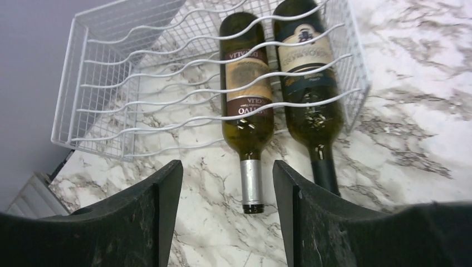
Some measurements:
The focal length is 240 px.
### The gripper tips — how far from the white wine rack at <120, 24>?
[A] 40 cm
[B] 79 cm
A

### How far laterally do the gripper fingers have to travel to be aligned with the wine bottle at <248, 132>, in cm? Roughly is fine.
Right 2 cm.

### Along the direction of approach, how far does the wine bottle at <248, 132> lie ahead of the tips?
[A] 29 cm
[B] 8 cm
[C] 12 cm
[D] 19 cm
C

